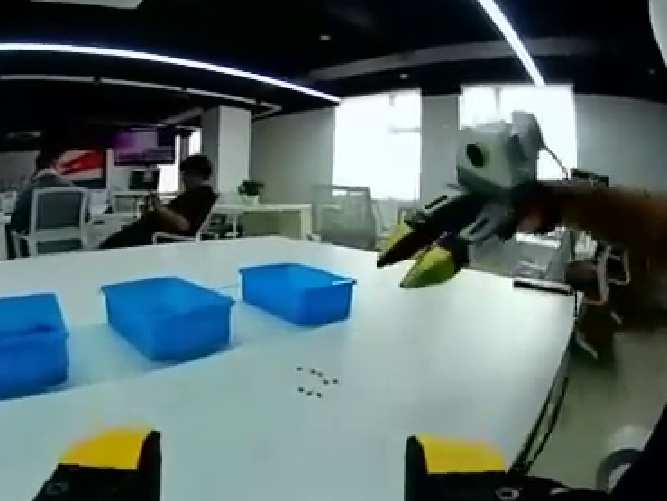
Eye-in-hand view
Q1. how far apart the spot at pixel (530, 107) and the spot at pixel (298, 379)
Give it in m.
A1. About 4.95 m.

Q2. Compare the depth of the spot at pixel (417, 388) and the spot at pixel (348, 215). Which is farther?
A2. The spot at pixel (348, 215) is the more distant one.

Q3. how far away is the spot at pixel (530, 107) from the camera in this shot
Give it in m.
A3. It's about 4.12 m away.

Q4. At what distance from the camera does the spot at pixel (298, 379) appear in m?
A4. That's 0.36 m.

Q5. If you stretched a string from the spot at pixel (348, 215) straight to the spot at pixel (417, 388), how long would it be in m?
A5. approx 2.22 m

Q6. does the spot at pixel (110, 116) sit further than 3 m away from the lens
A6. yep

Q7. What is the true 3D distance from the spot at pixel (121, 49) to the spot at pixel (365, 20) in m?
A7. Roughly 2.40 m.

Q8. Distance of the spot at pixel (121, 49) from the lens in m?
A8. About 2.94 m.

